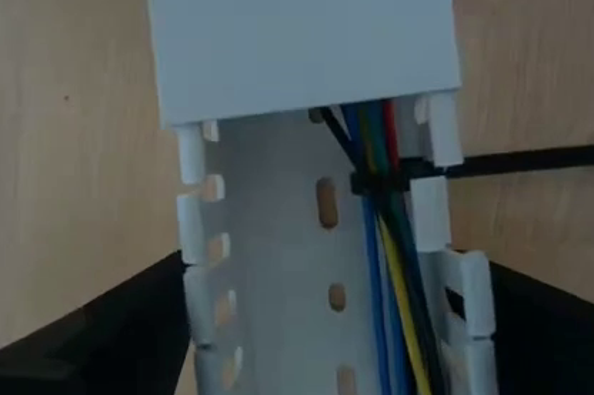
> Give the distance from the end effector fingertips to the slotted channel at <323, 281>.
0.016 metres
